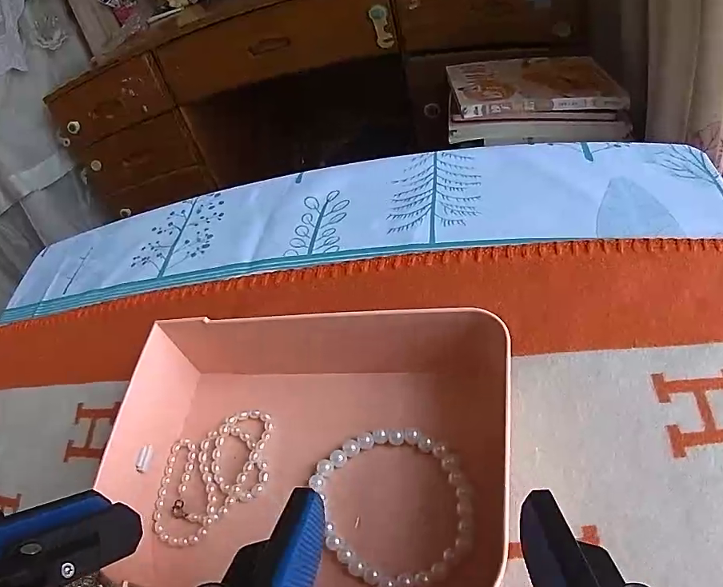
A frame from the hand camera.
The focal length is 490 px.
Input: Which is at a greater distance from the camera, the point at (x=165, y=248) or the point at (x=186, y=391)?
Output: the point at (x=165, y=248)
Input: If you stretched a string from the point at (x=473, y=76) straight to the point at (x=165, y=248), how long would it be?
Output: about 0.544 metres
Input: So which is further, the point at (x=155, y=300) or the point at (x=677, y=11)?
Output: the point at (x=677, y=11)
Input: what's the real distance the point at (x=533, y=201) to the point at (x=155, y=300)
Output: about 0.273 metres
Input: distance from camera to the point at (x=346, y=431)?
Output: about 0.225 metres
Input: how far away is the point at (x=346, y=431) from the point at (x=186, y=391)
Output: about 0.099 metres
